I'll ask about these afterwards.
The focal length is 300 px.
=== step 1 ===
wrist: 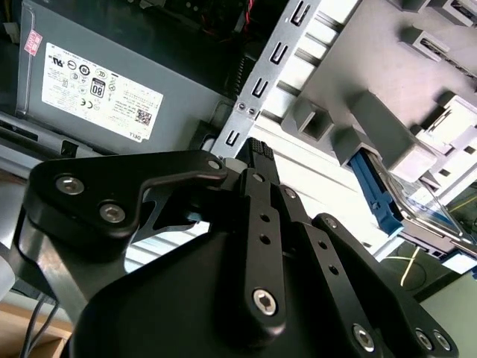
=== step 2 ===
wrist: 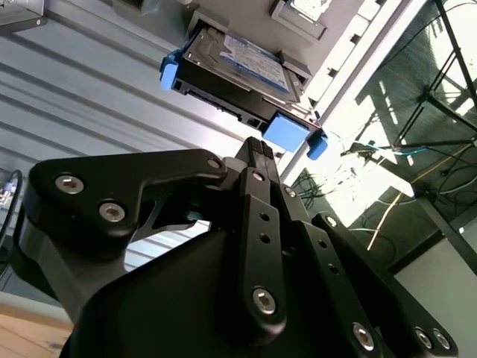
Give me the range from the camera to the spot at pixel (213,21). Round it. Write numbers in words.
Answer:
twenty-six centimetres
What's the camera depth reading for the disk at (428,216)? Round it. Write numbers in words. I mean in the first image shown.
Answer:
twenty-seven centimetres
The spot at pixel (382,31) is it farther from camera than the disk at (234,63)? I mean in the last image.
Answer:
yep
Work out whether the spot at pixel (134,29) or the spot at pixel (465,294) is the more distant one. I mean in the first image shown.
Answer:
the spot at pixel (465,294)
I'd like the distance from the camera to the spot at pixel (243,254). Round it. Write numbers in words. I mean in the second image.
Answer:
seven centimetres
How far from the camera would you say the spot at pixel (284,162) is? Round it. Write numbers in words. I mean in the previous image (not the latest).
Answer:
forty centimetres
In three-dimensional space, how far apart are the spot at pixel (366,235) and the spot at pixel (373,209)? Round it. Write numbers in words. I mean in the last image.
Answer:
eighteen centimetres
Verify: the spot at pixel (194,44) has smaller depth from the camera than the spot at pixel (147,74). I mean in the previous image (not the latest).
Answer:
nope
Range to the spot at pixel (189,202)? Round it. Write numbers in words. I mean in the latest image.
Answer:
eleven centimetres
